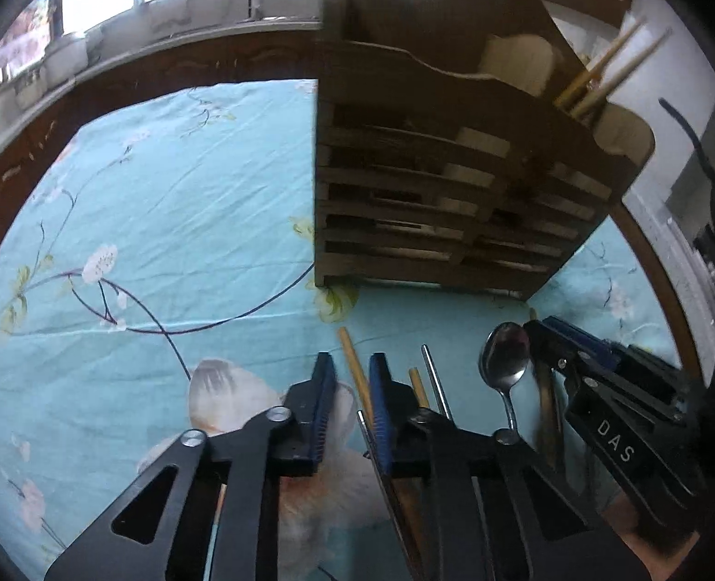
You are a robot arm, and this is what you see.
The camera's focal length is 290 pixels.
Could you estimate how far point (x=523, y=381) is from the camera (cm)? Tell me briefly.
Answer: Depth: 13.2 cm.
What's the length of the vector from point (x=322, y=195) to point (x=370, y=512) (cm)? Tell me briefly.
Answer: 12.7 cm or so.
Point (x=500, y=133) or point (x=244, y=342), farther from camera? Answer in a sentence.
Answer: Point (x=244, y=342) sits farther back.
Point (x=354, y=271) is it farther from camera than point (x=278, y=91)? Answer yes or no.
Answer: no
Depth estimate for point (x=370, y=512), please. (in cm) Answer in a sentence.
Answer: I'd estimate 9.1 cm.
